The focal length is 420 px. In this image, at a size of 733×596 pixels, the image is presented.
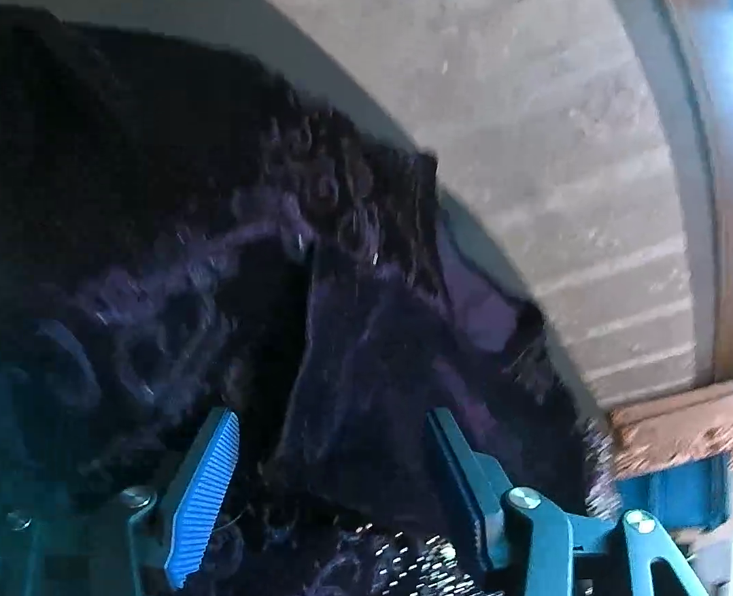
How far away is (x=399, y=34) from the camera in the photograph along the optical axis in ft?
1.310

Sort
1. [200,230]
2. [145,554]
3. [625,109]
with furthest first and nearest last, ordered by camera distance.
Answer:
[625,109]
[200,230]
[145,554]

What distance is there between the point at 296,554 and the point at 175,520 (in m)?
0.071

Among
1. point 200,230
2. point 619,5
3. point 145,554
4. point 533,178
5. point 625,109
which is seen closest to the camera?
point 145,554

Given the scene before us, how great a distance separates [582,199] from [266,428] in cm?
55.7

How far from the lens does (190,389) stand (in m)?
0.113

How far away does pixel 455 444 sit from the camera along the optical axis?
3.98 inches

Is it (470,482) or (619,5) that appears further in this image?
(619,5)

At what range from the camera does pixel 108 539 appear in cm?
5.7

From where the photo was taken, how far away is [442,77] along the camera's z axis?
1.424 feet

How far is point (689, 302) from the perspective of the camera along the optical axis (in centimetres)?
63.5

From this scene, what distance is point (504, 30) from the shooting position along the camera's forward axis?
14.63 inches

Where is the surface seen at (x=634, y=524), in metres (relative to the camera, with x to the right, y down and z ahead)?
(0.058, 0.047, 0.066)

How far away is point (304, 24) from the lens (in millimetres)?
401

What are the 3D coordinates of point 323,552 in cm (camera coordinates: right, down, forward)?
(-1.4, 9.0, 12.8)

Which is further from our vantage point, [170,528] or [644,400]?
[644,400]

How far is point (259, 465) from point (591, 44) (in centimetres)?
50.0

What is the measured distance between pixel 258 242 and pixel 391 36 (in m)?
0.381

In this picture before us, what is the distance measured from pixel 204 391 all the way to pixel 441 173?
49.9 centimetres

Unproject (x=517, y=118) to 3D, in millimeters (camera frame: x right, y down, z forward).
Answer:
(189, -219, 457)

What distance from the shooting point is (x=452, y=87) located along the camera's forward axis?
1.452ft

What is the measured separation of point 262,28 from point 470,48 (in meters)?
0.279

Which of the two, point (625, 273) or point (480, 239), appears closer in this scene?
point (480, 239)
